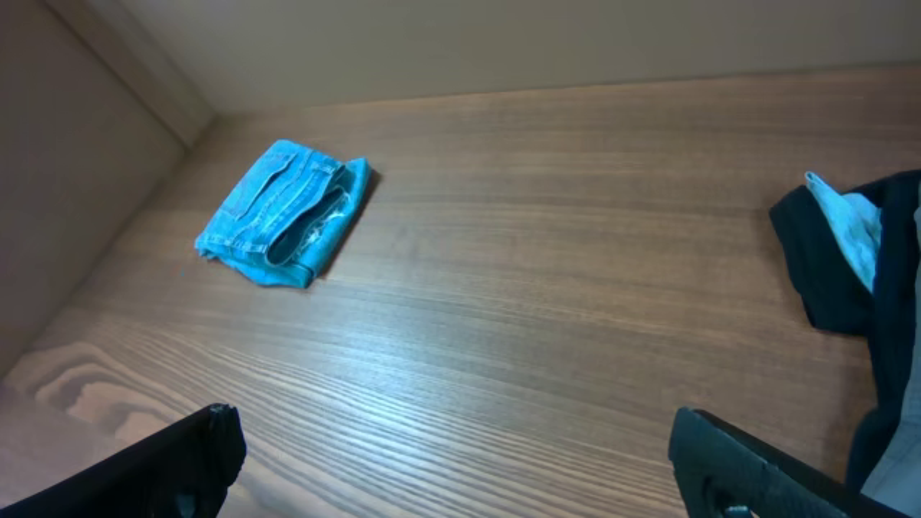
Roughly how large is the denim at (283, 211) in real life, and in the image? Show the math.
True size ~ 21.5 cm
Endpoints: (247, 277), (317, 152)
Size in pixels = sqrt((317 - 247)**2 + (277 - 152)**2) = 143 px
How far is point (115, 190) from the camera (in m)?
0.877
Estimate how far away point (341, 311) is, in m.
0.597
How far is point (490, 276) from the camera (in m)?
0.553
